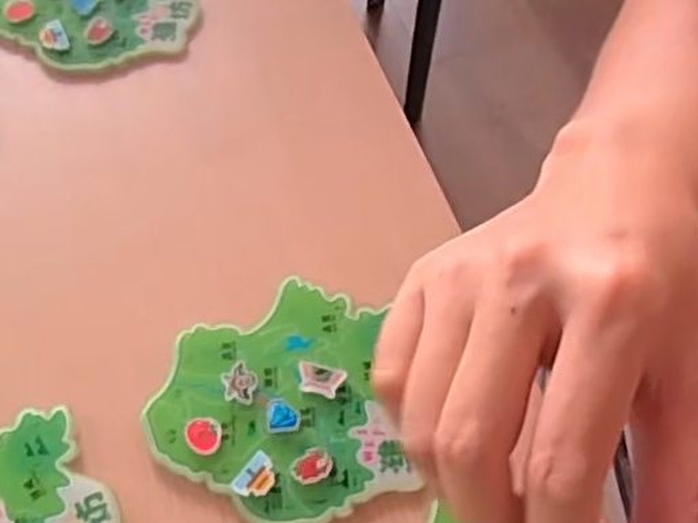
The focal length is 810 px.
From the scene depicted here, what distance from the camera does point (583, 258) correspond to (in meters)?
0.201

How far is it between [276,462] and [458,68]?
1.144 m

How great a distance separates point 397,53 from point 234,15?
997 millimetres

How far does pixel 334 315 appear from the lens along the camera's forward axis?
1.120 feet

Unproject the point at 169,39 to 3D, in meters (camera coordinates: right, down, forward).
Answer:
(-0.091, -0.112, 0.409)

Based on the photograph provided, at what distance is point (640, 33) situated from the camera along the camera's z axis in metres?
0.354

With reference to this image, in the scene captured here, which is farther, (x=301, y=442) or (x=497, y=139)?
(x=497, y=139)

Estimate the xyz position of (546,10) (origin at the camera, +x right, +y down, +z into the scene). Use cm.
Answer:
(35.5, -45.6, 154.2)

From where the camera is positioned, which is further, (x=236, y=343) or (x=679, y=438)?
(x=236, y=343)

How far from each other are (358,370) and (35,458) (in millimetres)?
132

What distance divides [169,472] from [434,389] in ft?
0.458

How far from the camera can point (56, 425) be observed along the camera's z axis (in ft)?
1.009

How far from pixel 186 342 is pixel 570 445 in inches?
7.23

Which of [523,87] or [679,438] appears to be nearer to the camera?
[679,438]

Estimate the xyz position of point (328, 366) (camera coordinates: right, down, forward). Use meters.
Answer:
(-0.008, 0.043, 0.326)

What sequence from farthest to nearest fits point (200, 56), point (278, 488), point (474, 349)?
1. point (200, 56)
2. point (278, 488)
3. point (474, 349)

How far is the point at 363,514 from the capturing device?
30.5cm

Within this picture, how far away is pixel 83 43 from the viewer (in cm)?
40.2

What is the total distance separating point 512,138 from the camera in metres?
1.307

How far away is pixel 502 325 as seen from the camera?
7.87 inches

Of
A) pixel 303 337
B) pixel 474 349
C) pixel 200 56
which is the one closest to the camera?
pixel 474 349

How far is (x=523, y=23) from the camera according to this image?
1.496 m
